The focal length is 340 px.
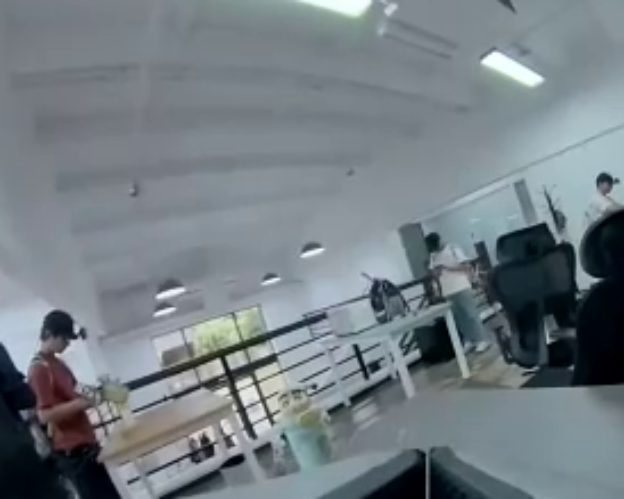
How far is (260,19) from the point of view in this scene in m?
2.818

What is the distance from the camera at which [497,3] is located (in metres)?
2.098

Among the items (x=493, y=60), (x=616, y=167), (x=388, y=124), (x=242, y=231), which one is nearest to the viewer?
(x=493, y=60)

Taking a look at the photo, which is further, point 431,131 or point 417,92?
point 431,131

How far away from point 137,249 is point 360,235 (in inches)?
160.16

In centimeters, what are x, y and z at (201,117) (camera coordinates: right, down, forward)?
(-136.0, -156.1, 420.6)

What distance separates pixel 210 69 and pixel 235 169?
2.211 m

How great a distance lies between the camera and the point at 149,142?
4.262 meters

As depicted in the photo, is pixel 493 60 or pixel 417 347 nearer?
pixel 493 60

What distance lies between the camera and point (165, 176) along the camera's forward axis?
5.028m

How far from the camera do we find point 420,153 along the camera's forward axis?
5639 mm

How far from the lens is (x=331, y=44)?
10.842 feet

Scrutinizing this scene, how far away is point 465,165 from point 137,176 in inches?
190.76

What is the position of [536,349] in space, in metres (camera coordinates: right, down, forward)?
(1.279, 0.586, 1.663)

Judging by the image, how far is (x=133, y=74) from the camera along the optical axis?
3.019m

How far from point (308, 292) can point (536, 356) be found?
14.377ft

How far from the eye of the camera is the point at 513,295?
67.36 inches

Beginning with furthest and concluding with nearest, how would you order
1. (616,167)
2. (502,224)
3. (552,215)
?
(502,224) → (552,215) → (616,167)

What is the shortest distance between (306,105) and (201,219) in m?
2.967

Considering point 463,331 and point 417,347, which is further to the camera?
point 417,347

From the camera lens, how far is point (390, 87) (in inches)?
161.19

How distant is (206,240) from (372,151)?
130.71 inches

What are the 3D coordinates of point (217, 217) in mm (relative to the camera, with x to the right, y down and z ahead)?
(-1692, -570, 6429)
